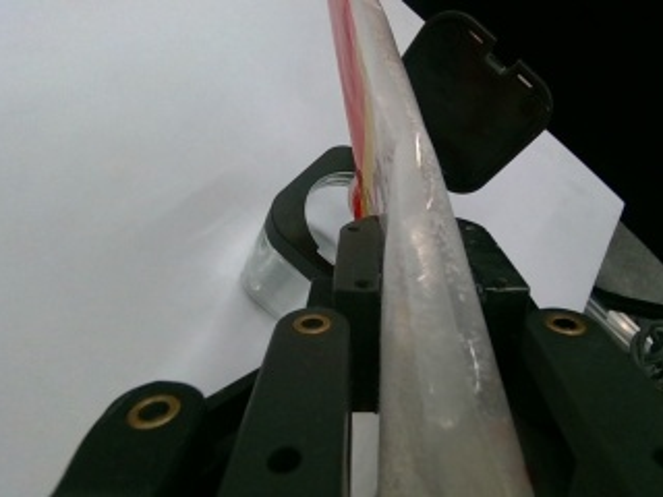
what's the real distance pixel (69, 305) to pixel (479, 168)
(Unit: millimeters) approximately 219mm
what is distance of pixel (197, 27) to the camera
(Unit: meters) approximately 0.347m
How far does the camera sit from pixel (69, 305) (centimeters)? approximately 23.8cm
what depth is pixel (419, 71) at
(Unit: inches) approximately 8.3in
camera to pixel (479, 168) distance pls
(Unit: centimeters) approximately 22.0cm
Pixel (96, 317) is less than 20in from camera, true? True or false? true
